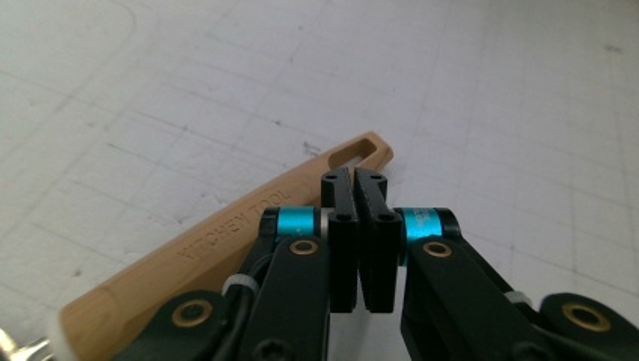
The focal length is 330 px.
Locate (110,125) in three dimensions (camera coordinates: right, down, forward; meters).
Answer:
(-0.091, -0.024, 0.141)

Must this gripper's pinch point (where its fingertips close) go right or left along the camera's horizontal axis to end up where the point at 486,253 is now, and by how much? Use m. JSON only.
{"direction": "right", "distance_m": 0.054}

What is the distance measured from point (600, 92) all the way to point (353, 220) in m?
0.19

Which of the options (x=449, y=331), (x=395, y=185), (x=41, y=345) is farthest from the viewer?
(x=395, y=185)

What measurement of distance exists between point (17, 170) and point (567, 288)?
0.21m

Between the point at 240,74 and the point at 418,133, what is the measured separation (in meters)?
0.09

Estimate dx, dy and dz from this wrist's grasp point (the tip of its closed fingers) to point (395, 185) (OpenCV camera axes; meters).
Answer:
(0.022, -0.005, 0.023)

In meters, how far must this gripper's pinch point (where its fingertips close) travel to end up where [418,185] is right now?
0.04

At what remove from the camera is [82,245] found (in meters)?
0.11

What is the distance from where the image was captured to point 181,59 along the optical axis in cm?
16.4

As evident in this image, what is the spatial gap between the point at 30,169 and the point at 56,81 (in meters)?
0.05

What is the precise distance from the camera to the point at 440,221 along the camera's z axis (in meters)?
0.08

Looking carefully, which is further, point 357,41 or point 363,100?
point 357,41

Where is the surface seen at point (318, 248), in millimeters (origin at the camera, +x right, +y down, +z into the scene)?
(0, 14, 68)

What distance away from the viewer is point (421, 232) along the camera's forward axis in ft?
0.25

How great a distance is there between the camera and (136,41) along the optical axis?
0.17 meters

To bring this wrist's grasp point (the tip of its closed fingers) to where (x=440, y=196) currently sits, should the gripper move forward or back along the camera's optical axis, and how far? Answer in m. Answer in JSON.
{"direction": "forward", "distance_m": 0.022}

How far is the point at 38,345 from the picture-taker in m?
0.10

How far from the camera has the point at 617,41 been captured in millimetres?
201

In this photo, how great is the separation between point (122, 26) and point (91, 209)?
10.9 centimetres

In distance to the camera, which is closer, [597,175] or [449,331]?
[449,331]

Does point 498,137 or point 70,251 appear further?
point 498,137

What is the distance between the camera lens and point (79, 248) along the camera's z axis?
114 mm

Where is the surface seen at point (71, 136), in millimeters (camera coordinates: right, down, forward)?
(-105, -19, 137)

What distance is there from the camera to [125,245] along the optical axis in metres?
0.12

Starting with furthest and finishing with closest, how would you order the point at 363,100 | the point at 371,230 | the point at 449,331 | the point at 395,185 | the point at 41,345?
the point at 363,100 → the point at 395,185 → the point at 41,345 → the point at 371,230 → the point at 449,331

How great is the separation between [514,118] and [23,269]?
21.3 centimetres
